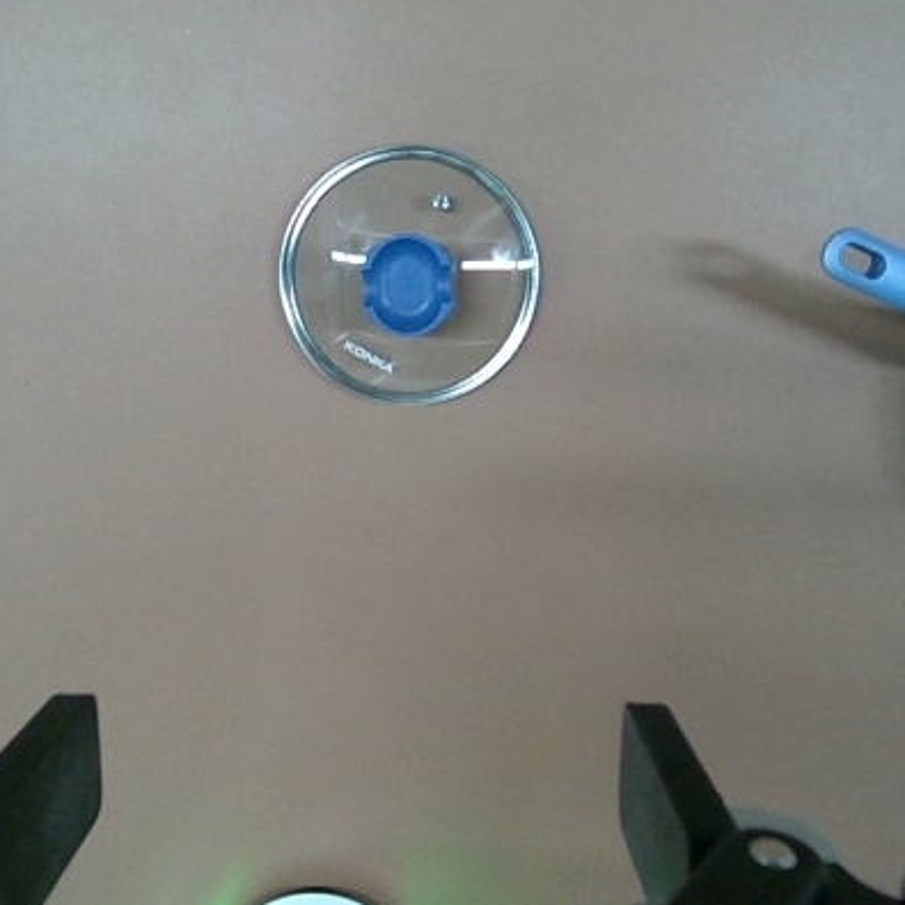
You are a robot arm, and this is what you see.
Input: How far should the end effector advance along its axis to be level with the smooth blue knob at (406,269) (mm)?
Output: About 394 mm.
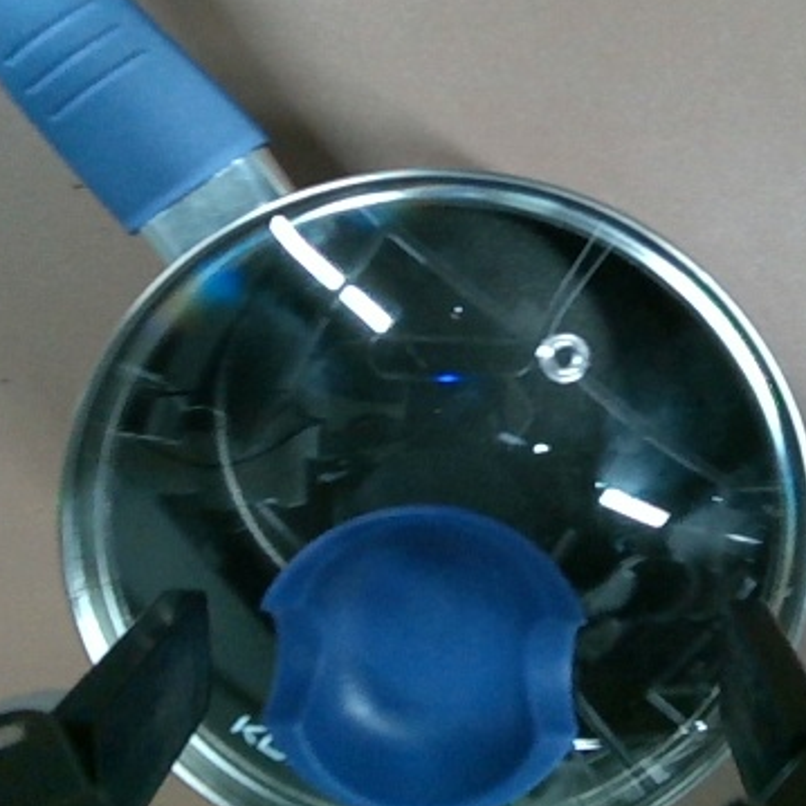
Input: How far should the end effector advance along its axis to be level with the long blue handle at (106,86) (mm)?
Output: About 20 mm.
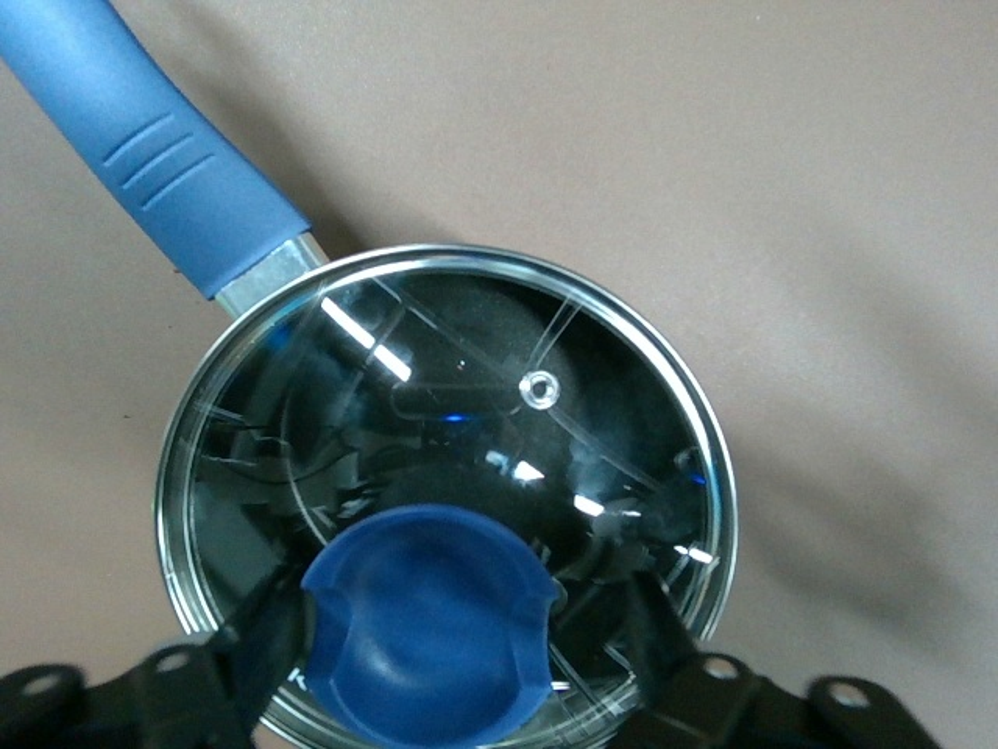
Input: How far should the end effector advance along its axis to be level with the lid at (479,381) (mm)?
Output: About 27 mm.
